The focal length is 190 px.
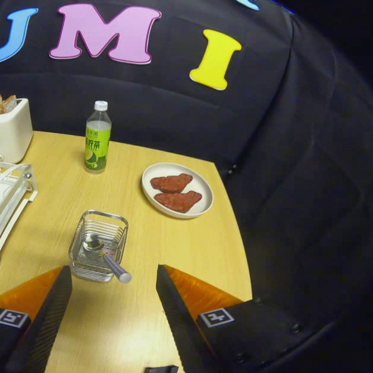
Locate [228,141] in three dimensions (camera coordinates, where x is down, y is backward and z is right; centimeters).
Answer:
(-22.6, -86.1, 20.3)

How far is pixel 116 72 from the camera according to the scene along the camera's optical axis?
526mm

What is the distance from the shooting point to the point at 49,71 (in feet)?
1.423

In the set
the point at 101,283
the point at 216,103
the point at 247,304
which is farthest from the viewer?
the point at 216,103

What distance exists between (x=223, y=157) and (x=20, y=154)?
0.831m

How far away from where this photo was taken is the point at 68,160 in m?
0.488

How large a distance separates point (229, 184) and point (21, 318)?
1055 mm

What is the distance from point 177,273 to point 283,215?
73.8cm

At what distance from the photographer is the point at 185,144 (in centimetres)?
81.9

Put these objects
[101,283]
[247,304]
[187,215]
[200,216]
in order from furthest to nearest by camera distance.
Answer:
1. [200,216]
2. [187,215]
3. [101,283]
4. [247,304]

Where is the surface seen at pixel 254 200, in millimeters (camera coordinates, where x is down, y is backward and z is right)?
(71, -883, 329)

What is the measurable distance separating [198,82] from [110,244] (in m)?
0.666

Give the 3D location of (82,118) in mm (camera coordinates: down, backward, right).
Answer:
(-304, -614, -366)

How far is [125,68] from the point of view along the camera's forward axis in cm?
52.4

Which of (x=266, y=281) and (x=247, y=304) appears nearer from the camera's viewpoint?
(x=247, y=304)

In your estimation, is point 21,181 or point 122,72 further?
point 122,72

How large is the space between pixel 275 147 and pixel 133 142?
61.2 cm

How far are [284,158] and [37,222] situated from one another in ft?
2.857

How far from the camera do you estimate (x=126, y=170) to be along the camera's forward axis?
0.548m

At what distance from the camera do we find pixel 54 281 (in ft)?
0.291

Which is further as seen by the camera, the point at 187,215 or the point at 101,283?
the point at 187,215

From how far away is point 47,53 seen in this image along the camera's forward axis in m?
0.381

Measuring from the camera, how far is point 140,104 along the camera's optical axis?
2.097ft
